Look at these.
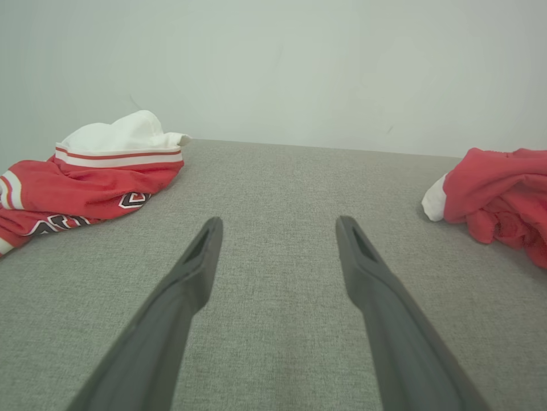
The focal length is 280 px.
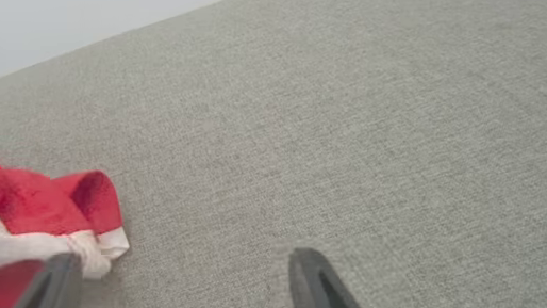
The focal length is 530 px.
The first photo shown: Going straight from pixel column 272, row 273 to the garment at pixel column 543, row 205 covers 25.1 cm.
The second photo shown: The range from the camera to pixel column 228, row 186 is 22.5 cm.
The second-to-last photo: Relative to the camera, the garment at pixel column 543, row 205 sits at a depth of 23.8 cm.
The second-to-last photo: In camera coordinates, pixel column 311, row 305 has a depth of 21.3 cm.
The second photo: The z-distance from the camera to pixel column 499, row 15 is 32.0 cm.
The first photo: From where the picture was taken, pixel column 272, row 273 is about 23.4 cm away.
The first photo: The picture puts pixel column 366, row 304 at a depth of 7.9 cm.
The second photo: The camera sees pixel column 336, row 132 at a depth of 24.5 cm.
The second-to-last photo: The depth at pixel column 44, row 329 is 19.2 cm.
